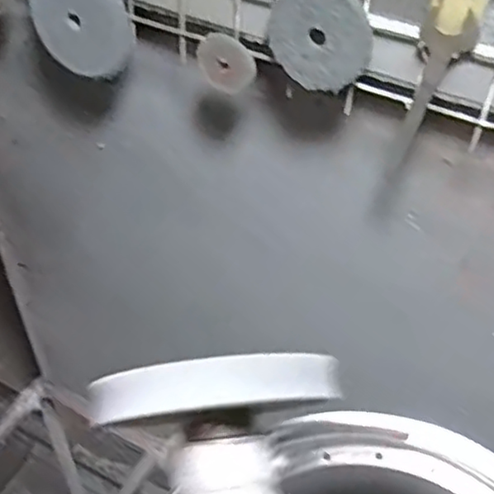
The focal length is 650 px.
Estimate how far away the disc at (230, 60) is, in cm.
59.6
